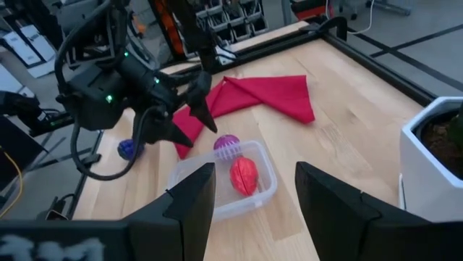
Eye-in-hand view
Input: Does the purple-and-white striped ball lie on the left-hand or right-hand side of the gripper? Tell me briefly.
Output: Left.
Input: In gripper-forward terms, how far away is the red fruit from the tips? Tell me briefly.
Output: 241 millimetres or so.
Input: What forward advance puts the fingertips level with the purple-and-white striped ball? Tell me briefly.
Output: About 293 millimetres along the axis.
